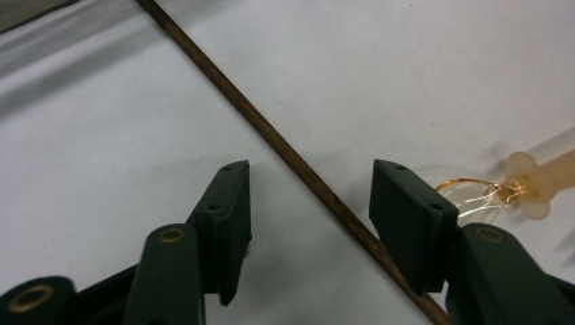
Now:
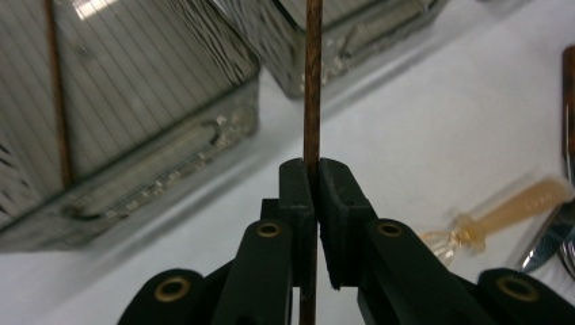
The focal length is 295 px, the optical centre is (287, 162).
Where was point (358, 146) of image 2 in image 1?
[359, 17]
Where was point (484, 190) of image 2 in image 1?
[558, 119]
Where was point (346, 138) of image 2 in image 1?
out of view
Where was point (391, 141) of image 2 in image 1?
[417, 15]
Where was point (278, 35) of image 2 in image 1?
out of view
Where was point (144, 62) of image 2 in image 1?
out of view
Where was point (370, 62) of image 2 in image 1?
out of view
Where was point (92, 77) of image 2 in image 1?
out of view
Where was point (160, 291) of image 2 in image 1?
on the gripper
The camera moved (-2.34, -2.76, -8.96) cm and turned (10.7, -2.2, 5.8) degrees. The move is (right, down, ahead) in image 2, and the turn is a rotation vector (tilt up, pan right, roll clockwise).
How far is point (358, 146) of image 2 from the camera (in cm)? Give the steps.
Match in image 1: (359, 17)
Lens distortion: small
Without the rotation = (359, 17) rotated by (-10.7, 2.2, -5.8) degrees = (354, 73)
Shift in y = 73 − 146 = -73 px
Pixels from centre = 73 − 162 = -89 px
Depth = (focal length × move down − pixels from centre × move ahead) / shift = (295 × (-2.76) − (-89) × (-8.96)) / (-73) = (-814.2 − 797.44) / (-73) = -1611.64 / (-73) = 22.1 cm
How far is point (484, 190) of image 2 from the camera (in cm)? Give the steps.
Match in image 1: (558, 119)
Lens distortion: small
Without the rotation = (558, 119) rotated by (-10.7, 2.2, -5.8) degrees = (571, 146)
Shift in x = 571 − 484 = 87 px
Pixels from centre = 571 − 287 = 284 px
Depth = (focal length × move right − pixels from centre × move ahead) / shift = (295 × (-2.34) − 284 × (-8.96)) / 87 = (-690.3 − (-2544.64)) / 87 = 1854.34 / 87 = 21.3 cm
